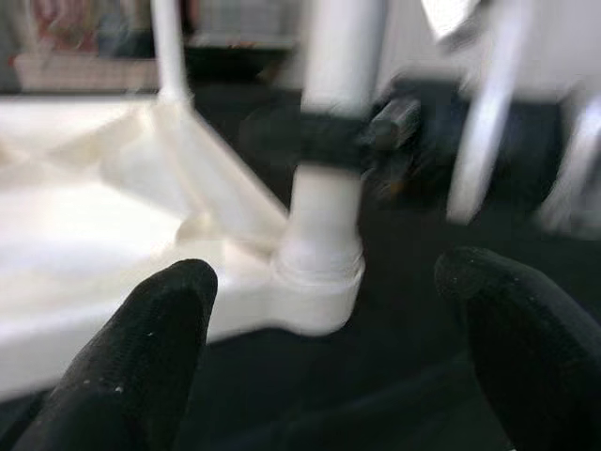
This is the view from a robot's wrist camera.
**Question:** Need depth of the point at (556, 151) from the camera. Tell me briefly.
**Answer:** Roughly 13.9 cm.

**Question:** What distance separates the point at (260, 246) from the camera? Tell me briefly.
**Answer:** Close to 24.8 cm.

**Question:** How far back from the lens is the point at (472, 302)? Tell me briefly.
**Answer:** About 8.3 cm.

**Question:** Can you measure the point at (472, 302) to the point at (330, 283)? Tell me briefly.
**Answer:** About 13.8 cm apart.

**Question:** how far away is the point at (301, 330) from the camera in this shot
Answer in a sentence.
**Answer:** The depth is 23.3 cm.

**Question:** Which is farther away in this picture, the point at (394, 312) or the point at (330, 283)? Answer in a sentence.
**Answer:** The point at (394, 312) is more distant.

